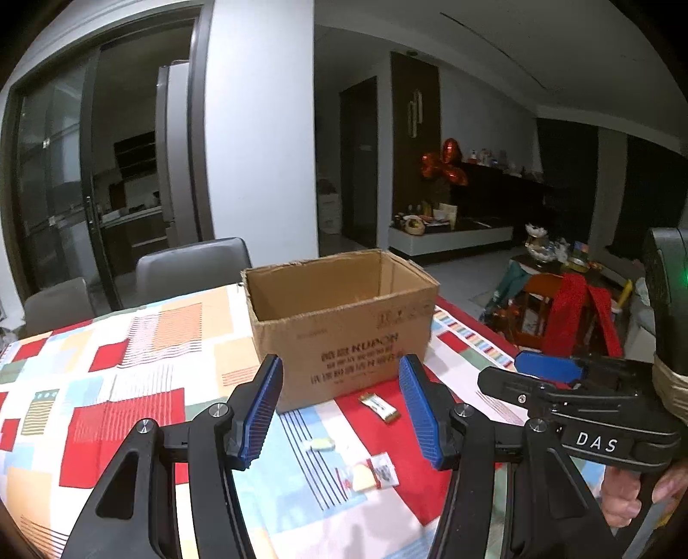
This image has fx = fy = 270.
Let me know the depth of pixel <465, 169>. Tell me briefly.

The image puts pixel <465, 169> at a depth of 2.59 meters.

I need to know: is pixel <443, 222> over 5.6 meters from the camera? Write 1 for yes and 0 for no.

0

pixel <213, 324> vs pixel <371, 237>, which is further away
Use a full sentence.

Of the pair pixel <213, 324> and pixel <371, 237>, the one farther out is pixel <371, 237>.

Between pixel <371, 237> and pixel <140, 136>, how far is it? Tell me briefly.

From pixel <140, 136> to pixel <371, 237> it is 3.29 meters.

Which sits closer to the camera, pixel <508, 210> or pixel <140, 136>, in this frame? Use a full sentence.

Checking pixel <508, 210> against pixel <140, 136>, the one with less depth is pixel <140, 136>.

Depth estimate for pixel <360, 440>, please. Tell me briefly.

Measured from the camera, pixel <360, 440> is 0.28 meters away.

